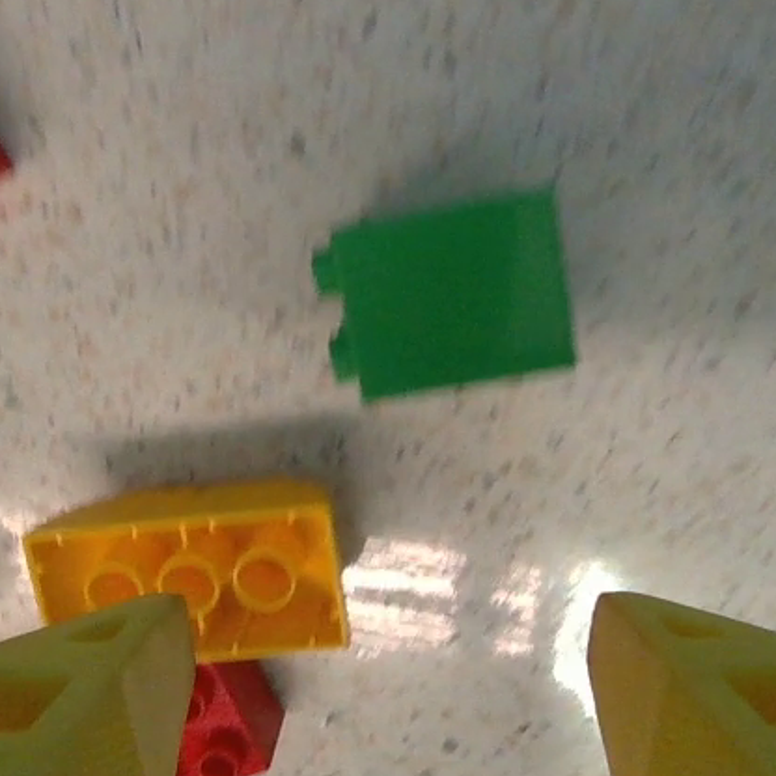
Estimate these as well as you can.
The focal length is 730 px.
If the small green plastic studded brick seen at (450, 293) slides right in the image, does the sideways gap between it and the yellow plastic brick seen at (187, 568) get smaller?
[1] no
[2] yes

[1] no

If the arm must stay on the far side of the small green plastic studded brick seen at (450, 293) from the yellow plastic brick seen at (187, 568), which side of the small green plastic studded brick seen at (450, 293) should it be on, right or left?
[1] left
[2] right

[2] right

